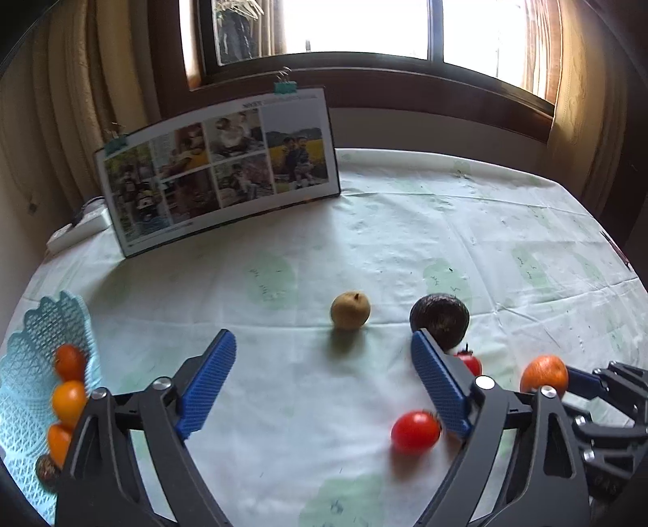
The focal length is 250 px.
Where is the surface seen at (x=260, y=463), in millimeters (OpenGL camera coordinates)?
(-35, -113, -106)

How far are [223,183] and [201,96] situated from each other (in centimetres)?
49.9

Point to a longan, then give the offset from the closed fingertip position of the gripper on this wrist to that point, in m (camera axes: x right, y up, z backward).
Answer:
(350, 309), offset (0.019, 0.006, -0.030)

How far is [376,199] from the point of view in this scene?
0.296 metres

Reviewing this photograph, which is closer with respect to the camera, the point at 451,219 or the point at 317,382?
the point at 317,382

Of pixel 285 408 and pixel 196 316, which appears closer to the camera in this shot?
pixel 285 408

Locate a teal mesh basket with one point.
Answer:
(24,365)

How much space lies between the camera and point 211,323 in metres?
0.178

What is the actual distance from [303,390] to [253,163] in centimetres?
23.5

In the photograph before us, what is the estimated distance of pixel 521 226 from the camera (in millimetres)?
256

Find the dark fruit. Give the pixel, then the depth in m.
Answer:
(440,320), 0.147 m

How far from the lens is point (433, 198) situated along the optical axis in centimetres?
29.7

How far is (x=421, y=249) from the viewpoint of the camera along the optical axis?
23.0 cm

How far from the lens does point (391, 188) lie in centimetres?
31.6

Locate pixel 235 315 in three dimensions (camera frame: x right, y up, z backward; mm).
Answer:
(-67, -39, -184)

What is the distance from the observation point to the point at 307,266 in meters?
0.220

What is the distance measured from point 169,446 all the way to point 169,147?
280 mm

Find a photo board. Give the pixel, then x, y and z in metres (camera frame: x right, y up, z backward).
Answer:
[219,170], at (-0.115, 0.106, -0.248)

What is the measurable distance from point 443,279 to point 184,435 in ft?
0.699

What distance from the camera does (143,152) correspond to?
0.205m

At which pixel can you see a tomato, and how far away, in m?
(416, 431), 0.101 m

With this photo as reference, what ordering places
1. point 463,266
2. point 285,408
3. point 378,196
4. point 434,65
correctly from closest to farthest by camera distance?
point 285,408 < point 463,266 < point 378,196 < point 434,65

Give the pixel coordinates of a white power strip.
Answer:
(77, 231)
